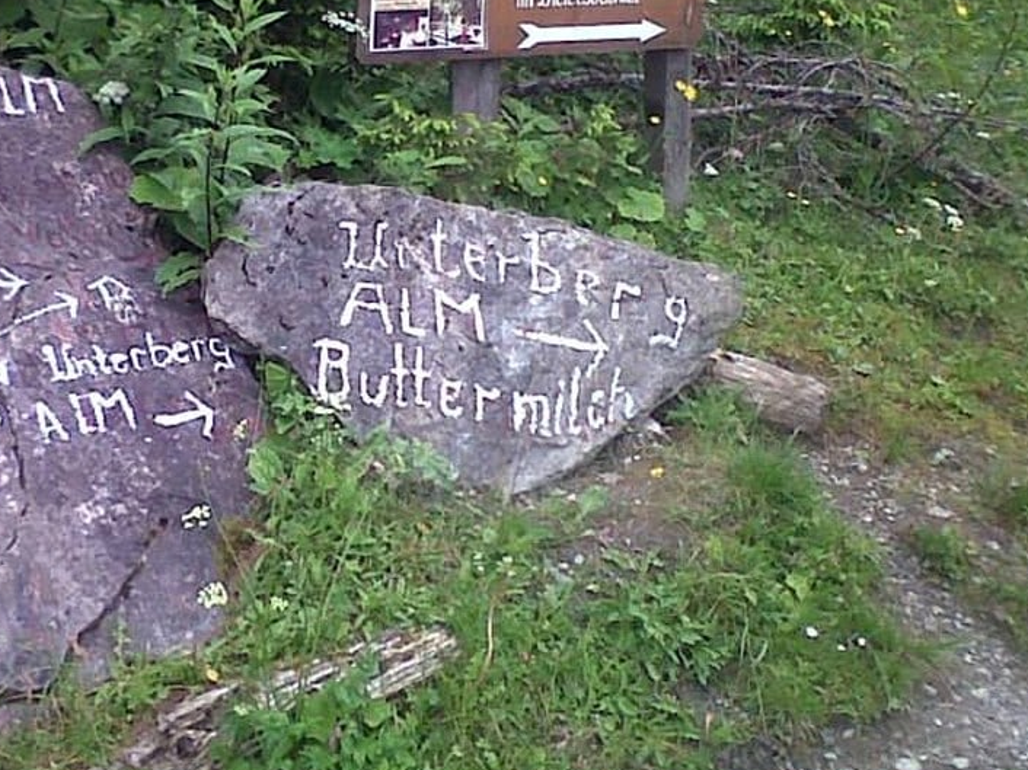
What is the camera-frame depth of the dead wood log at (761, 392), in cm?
524.6
